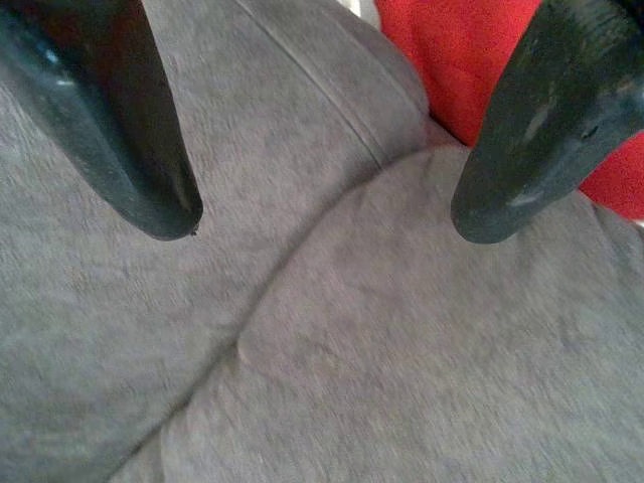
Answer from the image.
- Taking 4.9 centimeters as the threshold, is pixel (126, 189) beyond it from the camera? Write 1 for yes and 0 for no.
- 1
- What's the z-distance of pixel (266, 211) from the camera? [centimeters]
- Pixel (266, 211) sits about 19.8 centimeters away.
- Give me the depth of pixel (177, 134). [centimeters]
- 8.2 centimeters, roughly.
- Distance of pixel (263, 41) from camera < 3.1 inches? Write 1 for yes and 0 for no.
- 0
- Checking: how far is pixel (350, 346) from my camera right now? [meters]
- It's about 0.146 meters away.
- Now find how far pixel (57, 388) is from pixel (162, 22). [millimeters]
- Just about 222 millimeters.
